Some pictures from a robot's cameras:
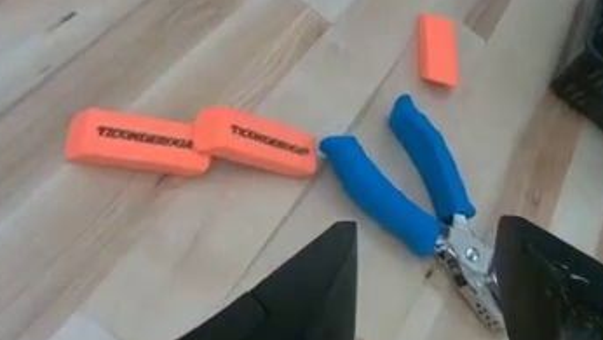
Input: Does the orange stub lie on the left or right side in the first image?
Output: left
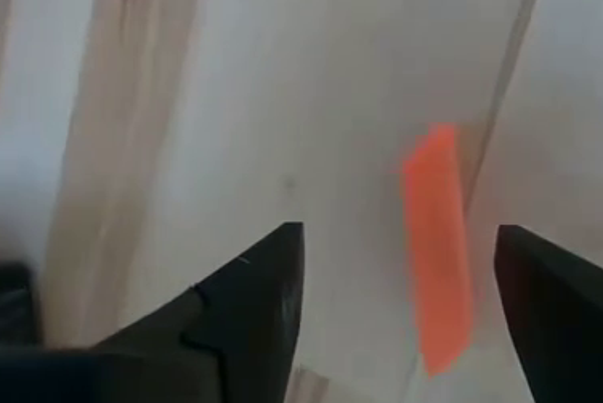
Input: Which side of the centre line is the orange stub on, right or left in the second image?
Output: right
